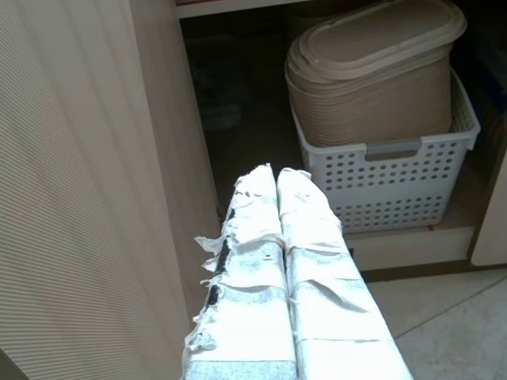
> Is the 0.11 meters opening of the gripper too small for the beige container at (367, 67)?
Yes.
> what move in the camera's directions, left/right, up/down and forward/back, gets the white basket at (384, 180) to where the beige container at (367, 67) is? Measure in metres.
0.057 meters to the left, then 0.140 meters up, then 0.121 meters back.
